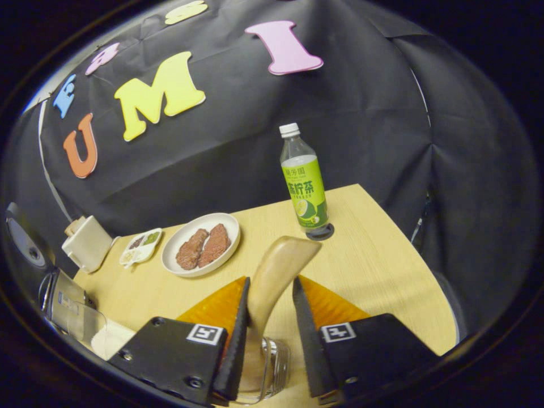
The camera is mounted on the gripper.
sensor-to-point (114, 200) distance	56.9 cm.
point (361, 172) camera range	55.5 cm.
which nearer point (202, 131) or point (250, 263)	Point (250, 263).
